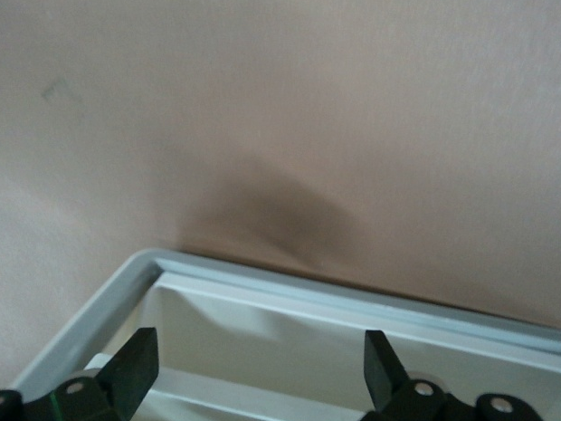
[request] Give me the range from the camera to pixel (39, 380).
[reply] about 13.5 cm
[request] depth of pixel (224, 290)
[reply] about 20.2 cm
[request] Quick one: depth of pixel (457, 414)?
[reply] about 9.9 cm
[request] depth from camera for pixel (343, 152)
[reply] about 18.1 cm
[request] How much is the distance from pixel (216, 16) to pixel (39, 380)?
[reply] about 17.2 cm
[request] Camera-to-pixel (216, 16) range?
[reply] about 16.5 cm
[request] Pixel (165, 41) is less than 10 cm from camera, true?
[reply] no
